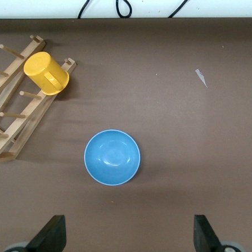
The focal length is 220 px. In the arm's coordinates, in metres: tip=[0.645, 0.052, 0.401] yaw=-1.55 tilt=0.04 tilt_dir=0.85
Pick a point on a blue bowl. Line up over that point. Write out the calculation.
Blue bowl: pixel (112, 157)
Going straight down, the gripper lands at: (145, 152)
Error right in the image ≈ -0.084 m
Error up in the image ≈ -0.009 m
Image right, in the arm's axes = (cos(yaw), sin(yaw)) = (cos(-1.55), sin(-1.55)) = (0.021, -1.000)
Image up, in the arm's axes = (-sin(yaw), cos(yaw)) = (1.000, 0.021)
Move = error right × image right + error up × image up = -0.084 × (0.021, -1.000) + (-0.009) × (1.000, 0.021) = (-0.011, 0.084) m
Goal = tip + move = (0.645, 0.052) + (-0.011, 0.084) = (0.634, 0.136) m
Distance to move = √((-0.011)² + 0.084²) = 0.085 m
Already lined up (within 0.02 m)? 0.085 ≥ 0.02, so no
